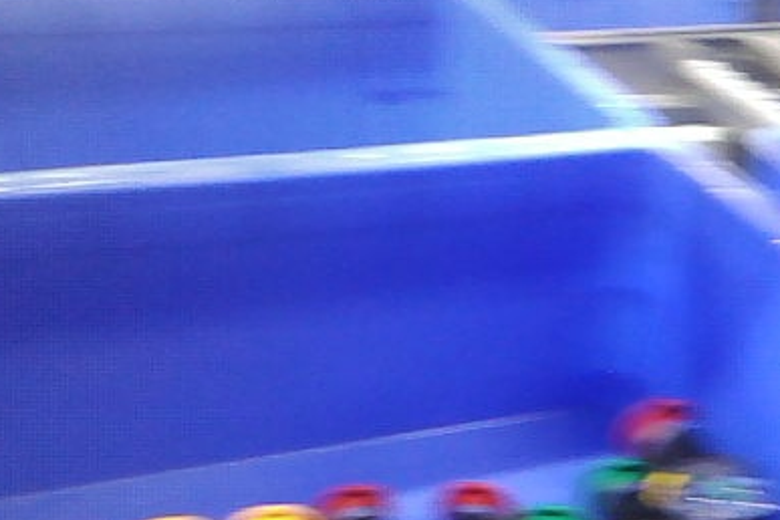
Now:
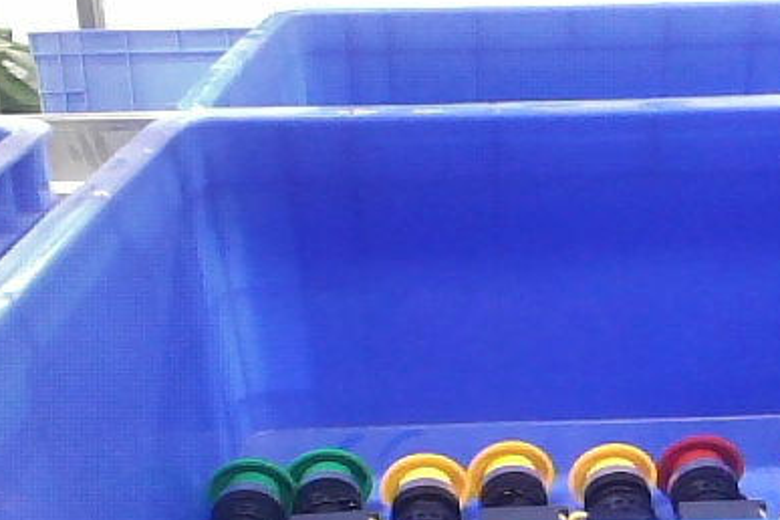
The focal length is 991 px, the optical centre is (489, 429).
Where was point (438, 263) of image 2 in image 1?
[58, 336]
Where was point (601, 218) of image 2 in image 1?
[225, 280]
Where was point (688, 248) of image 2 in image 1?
[314, 299]
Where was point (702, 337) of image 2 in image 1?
[339, 373]
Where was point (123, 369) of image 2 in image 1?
out of view
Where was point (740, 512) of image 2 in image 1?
out of view
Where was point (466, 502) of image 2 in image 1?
out of view
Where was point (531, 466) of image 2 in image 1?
out of view
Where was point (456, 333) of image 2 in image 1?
[90, 399]
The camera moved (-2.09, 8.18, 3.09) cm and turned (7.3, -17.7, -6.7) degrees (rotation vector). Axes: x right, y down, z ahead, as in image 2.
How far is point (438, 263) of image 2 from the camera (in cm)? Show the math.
In image 1: (58, 336)
Lens distortion: small
With the camera's turn undone = (58, 336) rotated by (-7.3, 17.7, 6.7) degrees = (395, 437)
Shift in y = 437 - 263 = 174 px
Pixels from centre = 437 - 429 = 8 px
Depth = (focal length × move down - pixels from centre × move ahead) / shift = (991 × 8.18 - 8 × 3.09) / 174 = (8106.38 - 24.72) / 174 = 8081.66 / 174 = 46.4 cm
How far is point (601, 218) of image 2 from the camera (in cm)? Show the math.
In image 1: (225, 280)
Lens distortion: small
With the camera's turn undone = (225, 280) rotated by (-7.3, 17.7, 6.7) degrees = (549, 400)
Shift in y = 400 - 218 = 182 px
Pixels from centre = 400 - 429 = -29 px
Depth = (focal length × move down - pixels from centre × move ahead) / shift = (991 × 8.18 - (-29) × 3.09) / 182 = (8106.38 - (-89.61)) / 182 = 8195.99 / 182 = 45.0 cm
